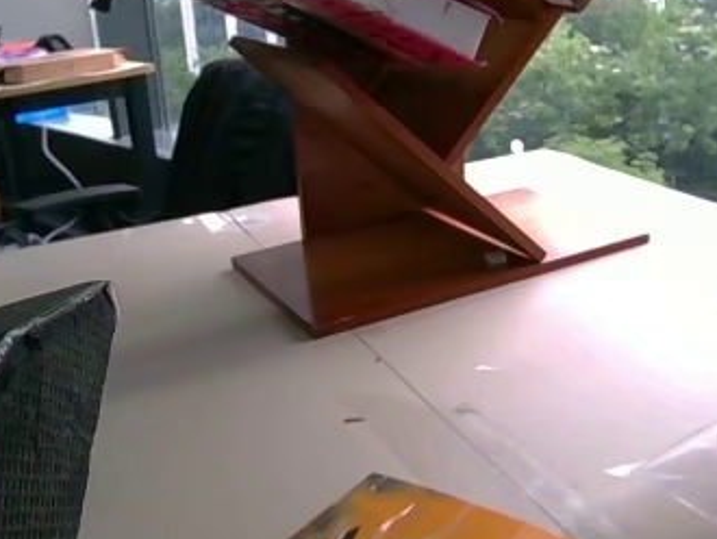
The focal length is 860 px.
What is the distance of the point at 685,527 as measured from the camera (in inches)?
14.64

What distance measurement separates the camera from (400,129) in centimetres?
57.3

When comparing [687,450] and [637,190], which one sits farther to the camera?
[637,190]

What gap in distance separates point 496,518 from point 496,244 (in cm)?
34.9

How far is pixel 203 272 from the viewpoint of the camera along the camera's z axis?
691 mm

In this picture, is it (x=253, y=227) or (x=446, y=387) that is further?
(x=253, y=227)

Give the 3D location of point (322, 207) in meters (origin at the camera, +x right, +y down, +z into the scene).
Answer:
(-0.030, -0.052, 0.710)

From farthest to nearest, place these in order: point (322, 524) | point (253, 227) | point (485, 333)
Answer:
point (253, 227)
point (485, 333)
point (322, 524)

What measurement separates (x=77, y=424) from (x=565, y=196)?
2.458 feet

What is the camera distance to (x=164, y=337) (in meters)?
0.580

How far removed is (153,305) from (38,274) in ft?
0.455

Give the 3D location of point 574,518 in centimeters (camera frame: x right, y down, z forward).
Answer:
(9.4, 10.8, 38.1)

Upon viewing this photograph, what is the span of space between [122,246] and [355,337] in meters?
0.290

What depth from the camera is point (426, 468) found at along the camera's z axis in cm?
42.3

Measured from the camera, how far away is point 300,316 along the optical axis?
583mm

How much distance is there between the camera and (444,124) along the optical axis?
0.614 metres

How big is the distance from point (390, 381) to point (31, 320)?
435 millimetres

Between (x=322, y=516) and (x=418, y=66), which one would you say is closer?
(x=322, y=516)

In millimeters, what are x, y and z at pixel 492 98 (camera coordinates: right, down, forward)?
(93, -119, 591)

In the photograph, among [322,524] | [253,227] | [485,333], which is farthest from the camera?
[253,227]

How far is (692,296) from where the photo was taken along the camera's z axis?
1.949 feet

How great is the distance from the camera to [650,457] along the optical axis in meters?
0.421

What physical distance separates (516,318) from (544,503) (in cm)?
19.9
